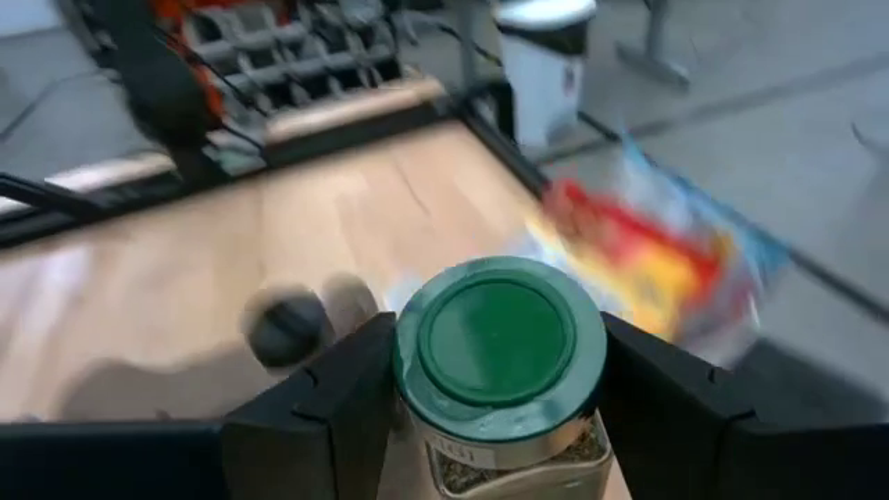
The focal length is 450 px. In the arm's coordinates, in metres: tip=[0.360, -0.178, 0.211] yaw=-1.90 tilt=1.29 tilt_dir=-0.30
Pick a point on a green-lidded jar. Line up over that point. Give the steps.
Green-lidded jar: pixel (502, 363)
Going straight down, the gripper lands at: (490, 330)
Offset right in the picture ~ 0.002 m
Offset up in the picture ~ -0.017 m
Picture right, in the arm's axes = (cos(yaw), sin(yaw)) = (cos(-1.90), sin(-1.90)) = (-0.323, -0.946)
Picture up, in the arm's axes = (-sin(yaw), cos(yaw)) = (0.946, -0.323)
Move = offset right * picture right + offset up * picture up = 0.002 * (-0.323, -0.946) + (-0.017) * (0.946, -0.323) = (-0.017, 0.004) m
New position = tip + move = (0.360, -0.178) + (-0.017, 0.004) = (0.343, -0.174) m
Distance to move = sqrt((-0.017)**2 + 0.004**2) = 0.017 m
Lined up before moving (within 0.02 m)? 0.017 < 0.02, so yes
